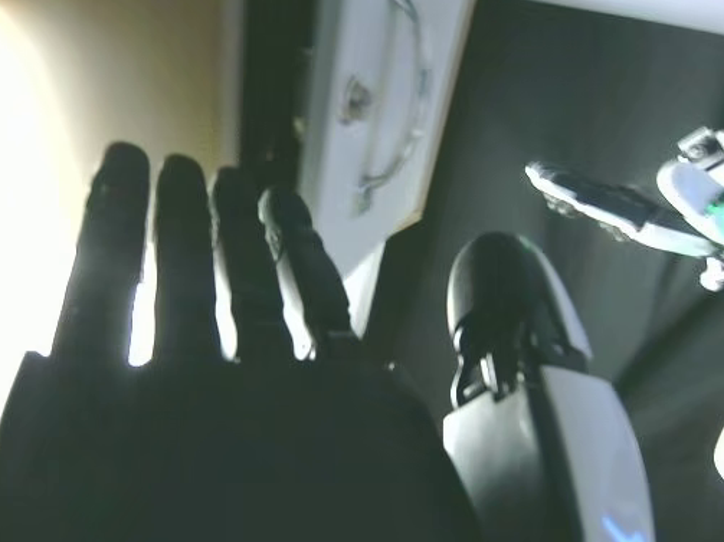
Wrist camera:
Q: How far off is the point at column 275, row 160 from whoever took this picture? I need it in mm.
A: About 232 mm from the camera.
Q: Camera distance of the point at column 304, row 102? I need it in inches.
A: That's 8.5 in.
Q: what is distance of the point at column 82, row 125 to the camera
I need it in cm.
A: 28.4 cm.
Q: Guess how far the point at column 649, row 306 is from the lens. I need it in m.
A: 0.965 m or so.
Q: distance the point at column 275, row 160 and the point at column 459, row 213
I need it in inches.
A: They're about 36.4 in apart.
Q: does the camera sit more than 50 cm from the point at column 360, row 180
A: No.
